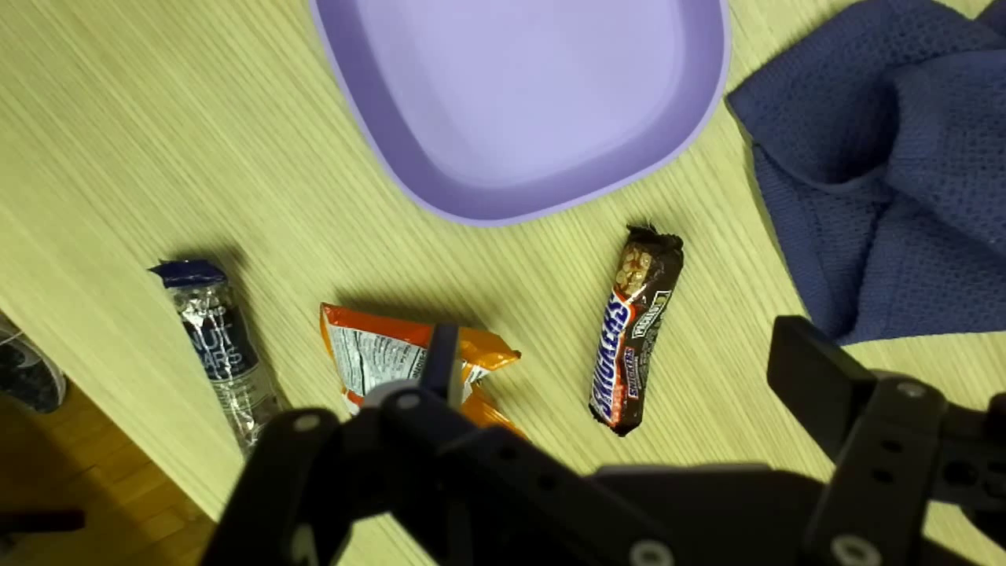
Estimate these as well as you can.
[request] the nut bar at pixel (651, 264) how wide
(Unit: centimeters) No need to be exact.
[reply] 3 cm
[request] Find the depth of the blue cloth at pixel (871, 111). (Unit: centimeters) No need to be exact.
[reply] 29 cm
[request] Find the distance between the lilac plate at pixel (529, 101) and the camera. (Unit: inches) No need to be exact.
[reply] 12 in
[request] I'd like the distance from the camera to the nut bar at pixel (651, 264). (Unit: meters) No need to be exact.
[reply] 0.31 m
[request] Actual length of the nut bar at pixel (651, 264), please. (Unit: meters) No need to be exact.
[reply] 0.12 m
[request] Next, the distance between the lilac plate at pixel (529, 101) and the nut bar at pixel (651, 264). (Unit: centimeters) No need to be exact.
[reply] 11 cm
